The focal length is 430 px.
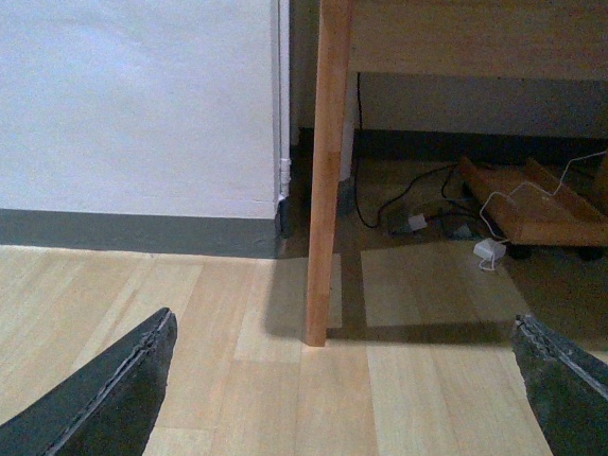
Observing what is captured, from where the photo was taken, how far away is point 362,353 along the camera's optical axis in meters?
0.78

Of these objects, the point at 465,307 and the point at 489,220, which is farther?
the point at 489,220

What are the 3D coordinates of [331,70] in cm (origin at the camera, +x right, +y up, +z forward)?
(3.6, 20.5, 55.5)

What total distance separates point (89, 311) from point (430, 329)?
697 mm

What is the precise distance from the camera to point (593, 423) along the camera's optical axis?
7.5 cm

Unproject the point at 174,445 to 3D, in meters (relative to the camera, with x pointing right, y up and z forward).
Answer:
(-0.193, -0.326, 0.622)

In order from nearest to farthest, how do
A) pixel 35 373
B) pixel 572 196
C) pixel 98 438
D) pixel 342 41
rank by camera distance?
pixel 98 438
pixel 342 41
pixel 35 373
pixel 572 196

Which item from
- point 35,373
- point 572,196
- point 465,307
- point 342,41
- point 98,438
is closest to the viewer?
point 98,438

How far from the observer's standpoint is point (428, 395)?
2.304ft

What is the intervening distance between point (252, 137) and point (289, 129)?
0.09 m

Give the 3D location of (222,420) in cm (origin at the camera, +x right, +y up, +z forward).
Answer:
(-12.9, -30.4, 65.8)

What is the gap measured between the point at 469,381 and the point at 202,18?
83.9 cm

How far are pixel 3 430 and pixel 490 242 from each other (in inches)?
45.54

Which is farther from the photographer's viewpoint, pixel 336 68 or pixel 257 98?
pixel 257 98

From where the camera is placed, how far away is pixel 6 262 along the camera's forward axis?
101.4cm

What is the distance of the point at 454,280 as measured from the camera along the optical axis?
0.99 metres

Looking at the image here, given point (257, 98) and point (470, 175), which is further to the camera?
point (470, 175)

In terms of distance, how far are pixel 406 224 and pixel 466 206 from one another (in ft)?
0.82

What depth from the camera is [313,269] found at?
68.8 centimetres

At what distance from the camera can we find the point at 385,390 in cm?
70.8

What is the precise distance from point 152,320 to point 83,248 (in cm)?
113.1

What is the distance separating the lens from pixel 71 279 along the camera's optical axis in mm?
963

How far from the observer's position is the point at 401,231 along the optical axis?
116.8 cm
